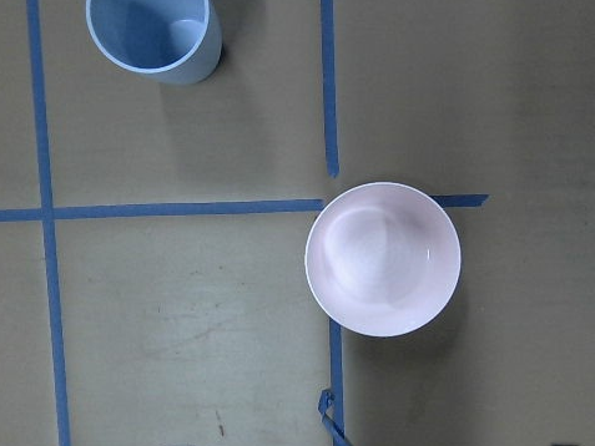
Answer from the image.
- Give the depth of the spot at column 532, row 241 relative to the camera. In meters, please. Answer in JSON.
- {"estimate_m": 0.471}
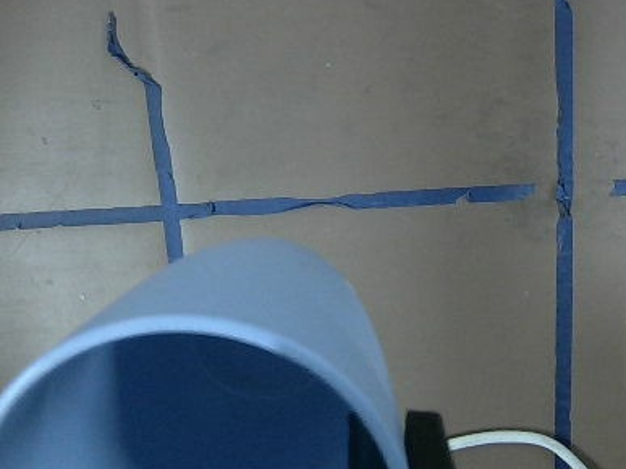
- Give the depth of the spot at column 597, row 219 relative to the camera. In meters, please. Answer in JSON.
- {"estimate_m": 0.437}
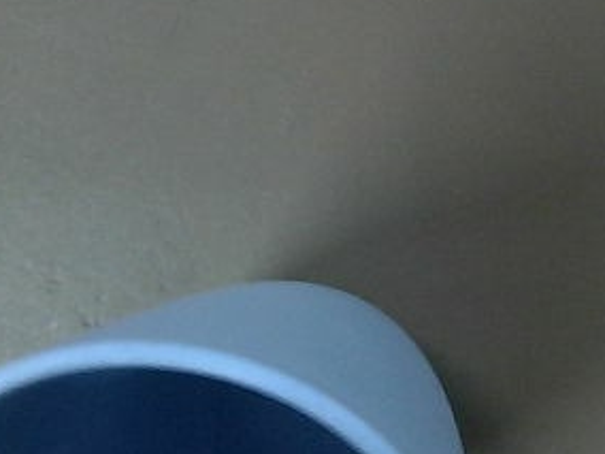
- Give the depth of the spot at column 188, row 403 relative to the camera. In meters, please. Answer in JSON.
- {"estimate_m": 0.210}
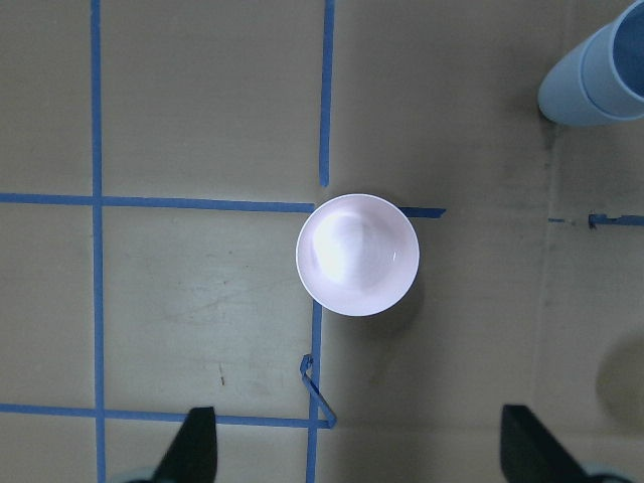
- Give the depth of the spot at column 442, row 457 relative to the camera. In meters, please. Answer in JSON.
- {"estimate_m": 0.516}
